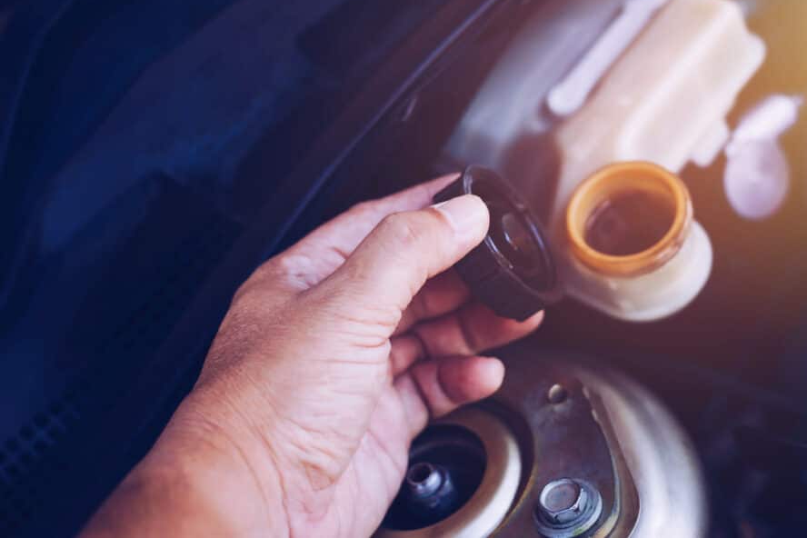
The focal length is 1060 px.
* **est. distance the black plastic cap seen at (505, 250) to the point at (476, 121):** 7.8 centimeters.
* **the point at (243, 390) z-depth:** 29.8 centimeters.
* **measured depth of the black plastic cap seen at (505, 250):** 34.6 centimeters.
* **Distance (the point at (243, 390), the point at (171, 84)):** 12.6 centimeters.
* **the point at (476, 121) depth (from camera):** 40.7 centimeters.
